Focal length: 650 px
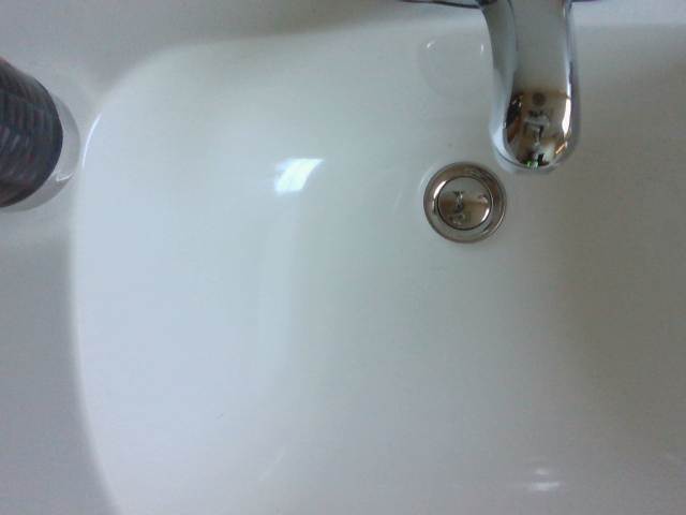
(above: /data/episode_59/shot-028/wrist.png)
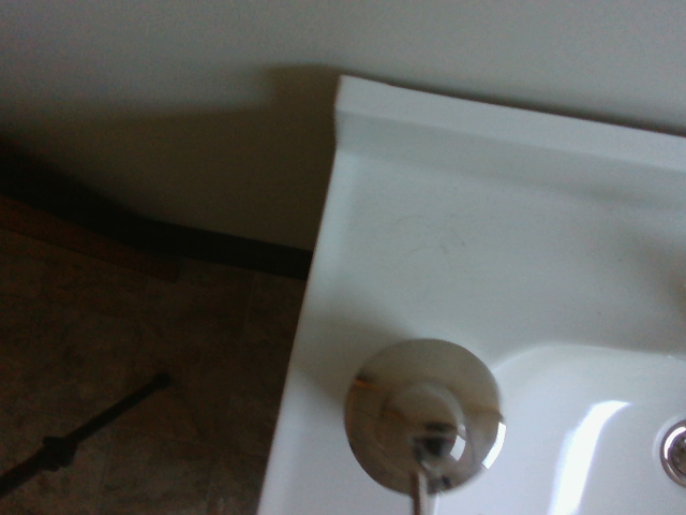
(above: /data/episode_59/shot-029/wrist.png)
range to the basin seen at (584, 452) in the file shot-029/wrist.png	44.5 cm
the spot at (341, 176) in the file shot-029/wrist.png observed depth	44.4 cm
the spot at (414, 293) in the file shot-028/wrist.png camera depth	34.3 cm
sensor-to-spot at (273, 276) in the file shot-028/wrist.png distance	34.6 cm
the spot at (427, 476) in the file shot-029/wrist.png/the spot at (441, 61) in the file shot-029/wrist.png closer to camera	The spot at (427, 476) in the file shot-029/wrist.png
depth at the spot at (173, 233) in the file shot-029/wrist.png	130.8 cm
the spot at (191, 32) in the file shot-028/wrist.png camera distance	34.7 cm
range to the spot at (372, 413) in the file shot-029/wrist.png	26.8 cm
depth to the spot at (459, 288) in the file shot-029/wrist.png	43.4 cm
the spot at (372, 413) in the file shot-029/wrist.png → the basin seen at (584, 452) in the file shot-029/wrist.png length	24.3 cm
